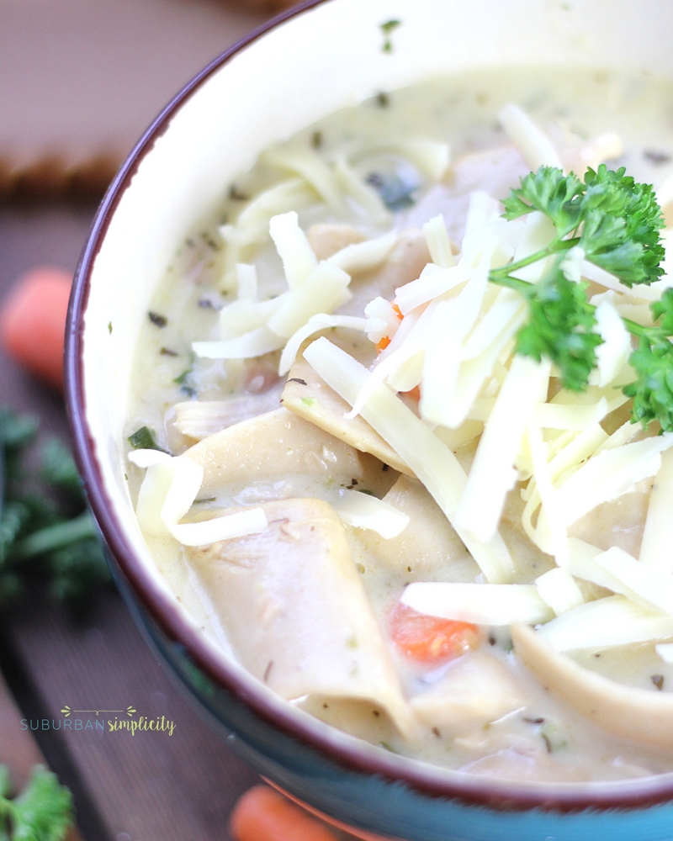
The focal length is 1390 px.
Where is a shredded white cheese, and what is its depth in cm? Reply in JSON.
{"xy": [180, 497], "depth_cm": 24.6}
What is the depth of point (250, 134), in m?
0.312
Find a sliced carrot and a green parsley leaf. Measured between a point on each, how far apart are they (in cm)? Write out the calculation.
Sliced carrot: pixel (431, 635), depth ≈ 24.1 cm
Green parsley leaf: pixel (559, 327), depth ≈ 23.5 cm
Difference in the image plane ≈ 5.7 cm
Depth difference = 24.1 − 23.5 = 0.6 cm
Straight-line distance = √(difference in the image plane² + depth difference²) = √(5.7² + 0.6²) = 5.7 cm
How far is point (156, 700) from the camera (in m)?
0.295
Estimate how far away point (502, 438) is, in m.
0.236
